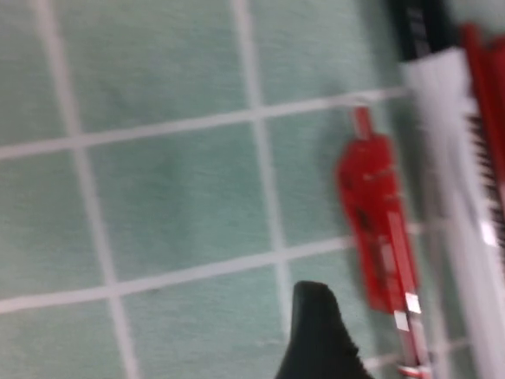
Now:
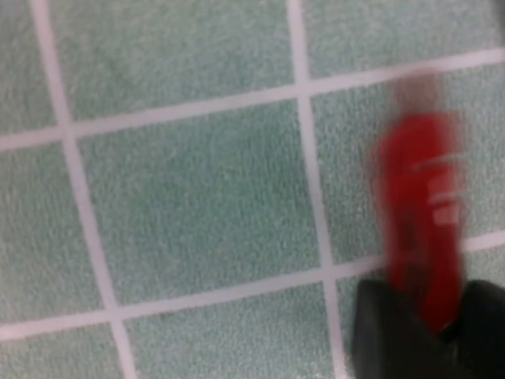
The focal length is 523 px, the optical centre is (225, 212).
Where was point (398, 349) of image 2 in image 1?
on the gripper
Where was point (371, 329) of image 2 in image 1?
on the gripper
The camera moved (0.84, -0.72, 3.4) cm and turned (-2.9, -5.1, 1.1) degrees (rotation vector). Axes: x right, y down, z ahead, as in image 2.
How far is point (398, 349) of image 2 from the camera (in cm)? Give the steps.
Same point in image 1: it moves with the camera, so can't triangulate
Depth by eye ≈ 8.4 cm
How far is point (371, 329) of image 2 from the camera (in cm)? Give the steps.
Same point in image 1: it moves with the camera, so can't triangulate
Depth by eye ≈ 9.9 cm
